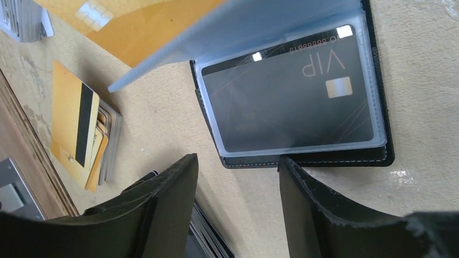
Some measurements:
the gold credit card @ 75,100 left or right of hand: left
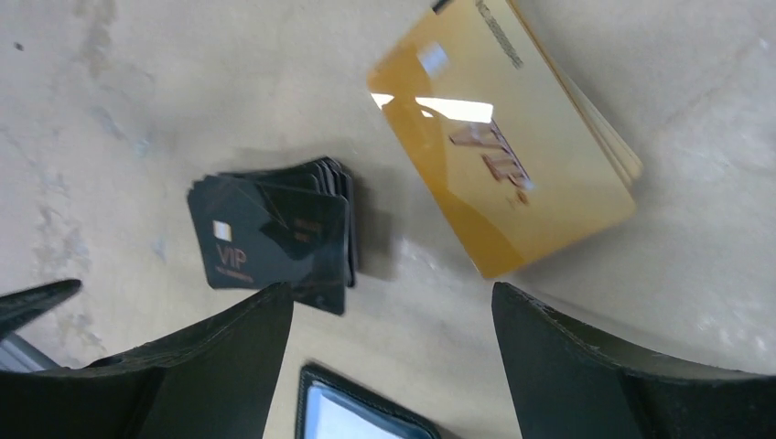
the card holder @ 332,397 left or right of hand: left
